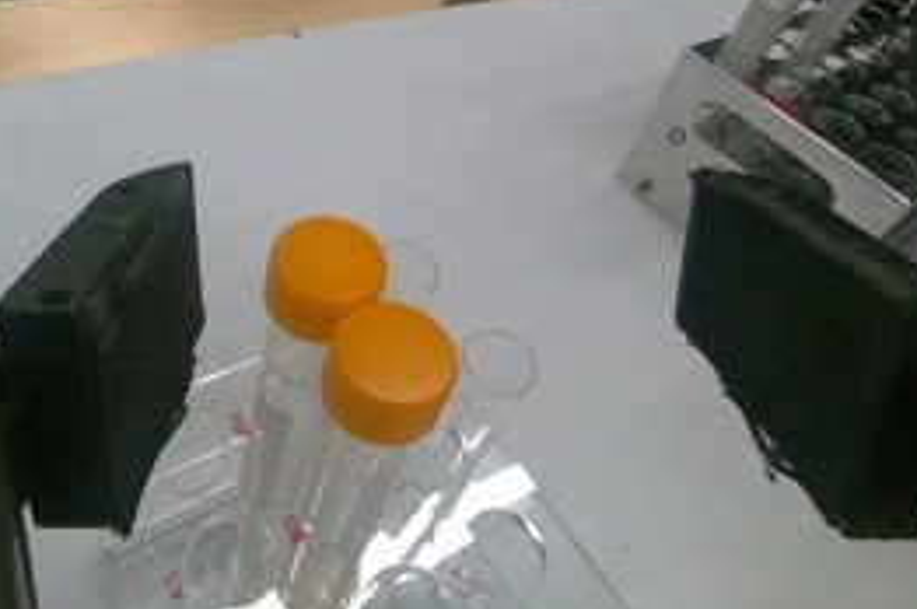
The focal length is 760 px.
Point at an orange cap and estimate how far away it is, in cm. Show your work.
Pixel: (386, 383)
Edges: (358, 435), (419, 312)
Apparent size = sqrt((419 - 358)^2 + (435 - 312)^2) = 137 px
True size ≈ 2.2 cm
Distance from the camera = focal length * true size / apparent size = 760 * 2.2 / 137 = 12.2 cm
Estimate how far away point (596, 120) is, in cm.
39.5
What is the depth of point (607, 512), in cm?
23.7
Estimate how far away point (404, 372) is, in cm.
11.7
